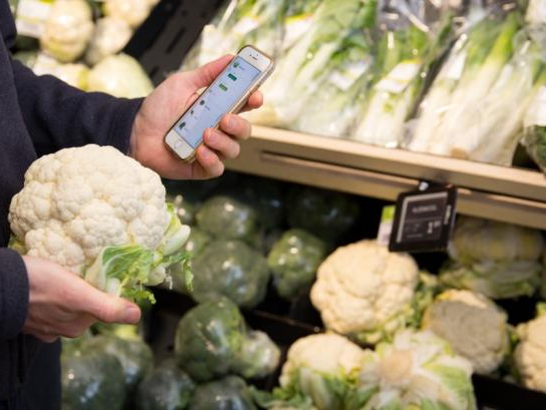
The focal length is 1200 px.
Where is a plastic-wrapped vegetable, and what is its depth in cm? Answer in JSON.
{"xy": [221, 343], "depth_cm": 166.9}
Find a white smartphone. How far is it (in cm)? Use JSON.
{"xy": [219, 101], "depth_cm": 124.8}
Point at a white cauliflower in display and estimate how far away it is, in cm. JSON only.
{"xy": [99, 218], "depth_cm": 111.7}
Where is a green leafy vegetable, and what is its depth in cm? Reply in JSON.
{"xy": [230, 273], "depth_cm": 179.2}
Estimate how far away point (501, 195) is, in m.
1.528
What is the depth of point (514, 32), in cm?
166.8
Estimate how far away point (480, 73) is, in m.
1.654
